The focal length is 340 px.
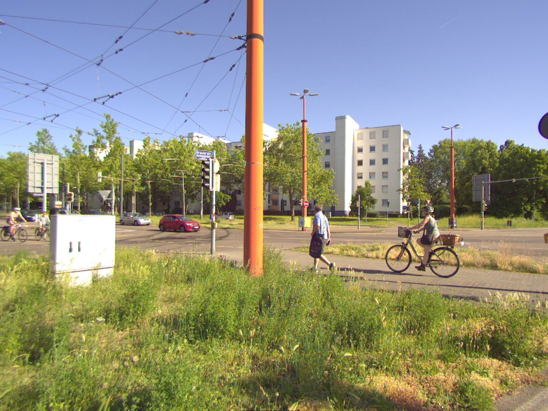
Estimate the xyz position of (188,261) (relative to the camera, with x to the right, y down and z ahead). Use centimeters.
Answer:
(-186, 117, 727)

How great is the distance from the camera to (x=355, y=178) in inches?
2900

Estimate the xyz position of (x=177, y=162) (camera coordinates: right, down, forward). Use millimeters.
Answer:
(-15775, -6836, 55275)

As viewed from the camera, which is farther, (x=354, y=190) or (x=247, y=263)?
(x=354, y=190)

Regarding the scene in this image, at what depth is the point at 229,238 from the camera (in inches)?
771

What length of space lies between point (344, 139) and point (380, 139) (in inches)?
299

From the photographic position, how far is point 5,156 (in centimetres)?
6146

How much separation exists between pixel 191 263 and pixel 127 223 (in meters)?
32.4

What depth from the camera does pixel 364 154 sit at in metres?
72.8

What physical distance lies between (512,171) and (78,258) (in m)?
66.4

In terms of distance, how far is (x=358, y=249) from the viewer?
42.0 feet

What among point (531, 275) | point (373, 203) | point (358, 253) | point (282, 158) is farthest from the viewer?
point (373, 203)

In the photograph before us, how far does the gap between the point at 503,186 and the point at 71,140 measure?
69373mm

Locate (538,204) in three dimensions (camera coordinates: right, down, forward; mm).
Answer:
(48373, -208, 61998)

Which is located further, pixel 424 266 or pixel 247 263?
pixel 424 266

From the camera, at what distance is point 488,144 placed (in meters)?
75.3

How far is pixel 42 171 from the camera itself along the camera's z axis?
29393 millimetres

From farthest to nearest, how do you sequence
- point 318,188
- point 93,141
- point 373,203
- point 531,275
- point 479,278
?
point 373,203, point 318,188, point 93,141, point 531,275, point 479,278

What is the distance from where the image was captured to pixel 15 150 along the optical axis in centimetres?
6374

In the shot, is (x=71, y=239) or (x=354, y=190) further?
(x=354, y=190)

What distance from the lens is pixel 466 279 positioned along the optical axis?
769 cm

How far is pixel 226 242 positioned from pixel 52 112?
9.27m

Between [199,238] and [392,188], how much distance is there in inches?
2283
